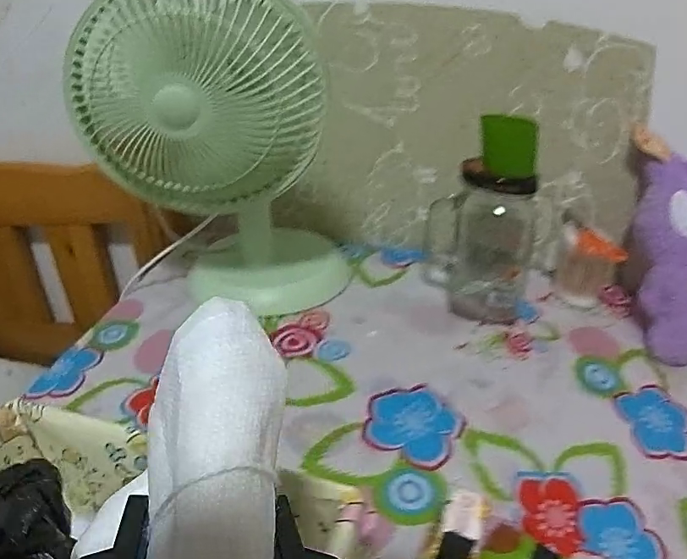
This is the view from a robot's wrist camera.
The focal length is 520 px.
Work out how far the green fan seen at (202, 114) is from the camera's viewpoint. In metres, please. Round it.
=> approx. 0.36 m
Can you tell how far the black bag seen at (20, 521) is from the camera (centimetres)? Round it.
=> approx. 12 cm
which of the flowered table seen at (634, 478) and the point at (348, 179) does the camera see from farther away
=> the point at (348, 179)
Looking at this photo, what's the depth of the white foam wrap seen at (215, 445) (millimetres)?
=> approx. 86 mm
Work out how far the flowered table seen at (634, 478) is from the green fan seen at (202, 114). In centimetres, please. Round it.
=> approx. 40 cm
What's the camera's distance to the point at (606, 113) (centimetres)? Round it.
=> approx. 50 cm
